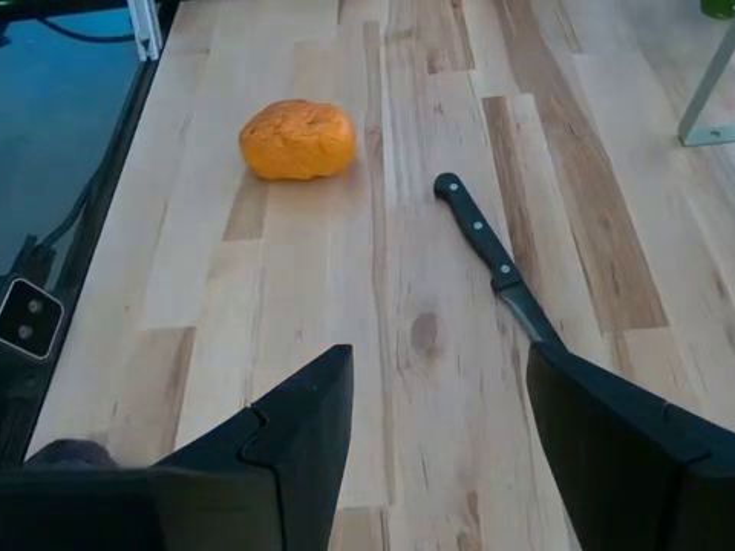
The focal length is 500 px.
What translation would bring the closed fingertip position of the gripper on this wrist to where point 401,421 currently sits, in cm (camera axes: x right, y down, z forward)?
(0.3, 6.7, 18.3)

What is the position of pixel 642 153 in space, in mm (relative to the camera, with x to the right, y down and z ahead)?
(214, -95, 370)

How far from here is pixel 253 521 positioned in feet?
0.17

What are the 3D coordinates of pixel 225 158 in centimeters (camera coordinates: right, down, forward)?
(-12.0, -10.0, 43.2)

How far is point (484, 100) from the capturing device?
42.6 centimetres

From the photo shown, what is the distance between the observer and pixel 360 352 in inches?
12.53

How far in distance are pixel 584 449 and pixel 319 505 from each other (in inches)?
1.72

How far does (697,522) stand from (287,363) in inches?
11.21

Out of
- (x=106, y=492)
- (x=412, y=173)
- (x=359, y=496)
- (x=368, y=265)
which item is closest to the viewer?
(x=106, y=492)

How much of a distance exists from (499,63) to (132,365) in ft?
1.29

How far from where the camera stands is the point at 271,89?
1.554 ft

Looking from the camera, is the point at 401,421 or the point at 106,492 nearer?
the point at 106,492

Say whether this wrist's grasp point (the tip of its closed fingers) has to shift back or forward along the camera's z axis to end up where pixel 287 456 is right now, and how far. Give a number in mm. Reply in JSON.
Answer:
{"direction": "back", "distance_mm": 46}

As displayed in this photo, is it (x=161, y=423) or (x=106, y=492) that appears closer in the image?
(x=106, y=492)

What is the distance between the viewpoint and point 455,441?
0.28 m

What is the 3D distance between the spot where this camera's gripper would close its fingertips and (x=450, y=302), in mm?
222

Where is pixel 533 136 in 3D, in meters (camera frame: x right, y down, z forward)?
(0.136, -0.113, 0.395)

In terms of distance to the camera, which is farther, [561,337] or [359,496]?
[561,337]

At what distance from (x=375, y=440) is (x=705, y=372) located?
0.649 feet

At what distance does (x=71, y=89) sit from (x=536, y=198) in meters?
0.47

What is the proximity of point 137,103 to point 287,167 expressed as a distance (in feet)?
0.68

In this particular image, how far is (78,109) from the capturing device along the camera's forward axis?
0.50 m

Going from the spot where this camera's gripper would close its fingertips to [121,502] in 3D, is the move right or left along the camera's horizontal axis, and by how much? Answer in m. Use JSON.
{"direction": "left", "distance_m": 0.036}

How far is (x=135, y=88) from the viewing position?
0.51 meters

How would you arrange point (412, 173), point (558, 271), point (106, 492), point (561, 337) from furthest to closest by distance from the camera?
point (412, 173)
point (558, 271)
point (561, 337)
point (106, 492)

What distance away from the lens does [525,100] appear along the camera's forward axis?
1.375ft

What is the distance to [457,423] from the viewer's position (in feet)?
0.94
